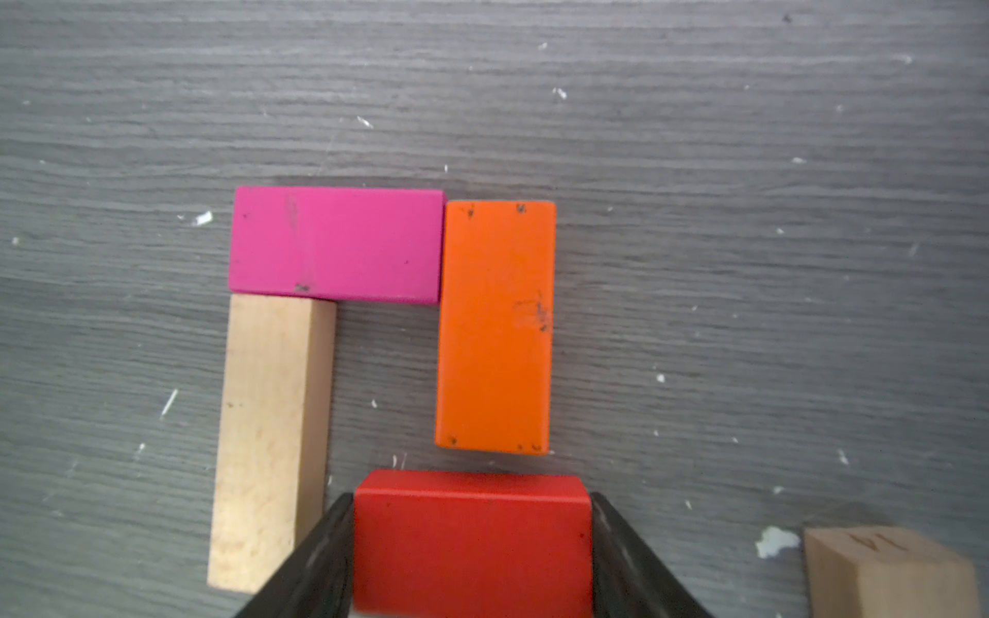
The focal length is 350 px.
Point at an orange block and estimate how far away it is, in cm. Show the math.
Position in the image: (499, 241)
Edge pixels: (440, 324), (551, 328)
Apparent size = √((551 - 440)² + (328 - 324)²) = 111 px
Actual size ≈ 2.8 cm
Depth = focal length × actual size / apparent size = 350 × 2.8 / 111 = 8.8 cm
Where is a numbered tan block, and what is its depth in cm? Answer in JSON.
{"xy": [279, 333], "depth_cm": 9.3}
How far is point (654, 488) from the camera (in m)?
0.095
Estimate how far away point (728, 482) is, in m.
0.093
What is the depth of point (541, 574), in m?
0.083
